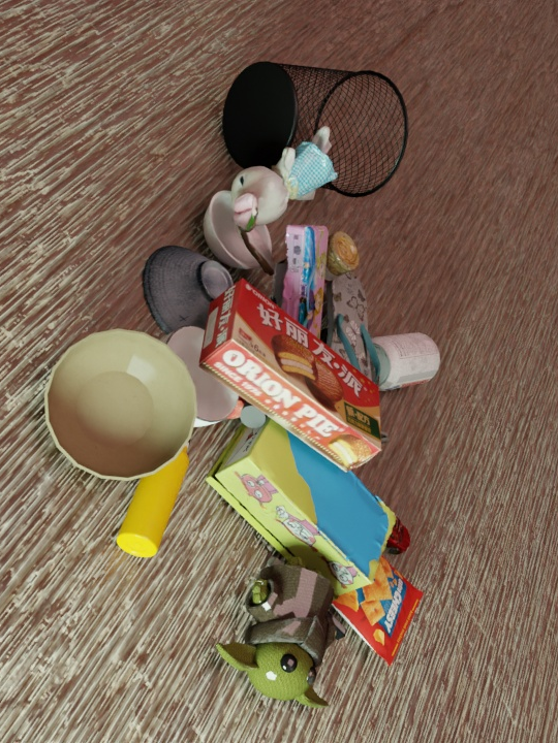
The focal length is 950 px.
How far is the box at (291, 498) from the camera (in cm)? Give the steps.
Edge pixels: (225, 446), (379, 559)
Real size ≈ 22.7 cm
Apparent size = √((379 − 225)² + (559 − 446)²) = 191 px
Distance = focal length × real size / apparent size = 950 × 22.7 / 191 = 112.9 cm
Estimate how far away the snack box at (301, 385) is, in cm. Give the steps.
Edge pixels: (209, 312), (381, 444)
Real size ≈ 25.1 cm
Apparent size = √((381 − 209)² + (444 − 312)²) = 217 px
Distance = focal length × real size / apparent size = 950 × 25.1 / 217 = 109.9 cm
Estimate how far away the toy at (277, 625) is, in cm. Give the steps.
Edge pixels: (275, 557), (275, 699)
Real size ≈ 15.6 cm
Apparent size = 699 − 557 = 142 px
Distance = focal length × real size / apparent size = 950 × 15.6 / 142 = 104.4 cm
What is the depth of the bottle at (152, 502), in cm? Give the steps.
Edge pixels: (184, 446), (141, 557)
Real size ≈ 12.5 cm
Apparent size = √((184 − 141)² + (557 − 446)²) = 119 px
Distance = focal length × real size / apparent size = 950 × 12.5 / 119 = 99.8 cm
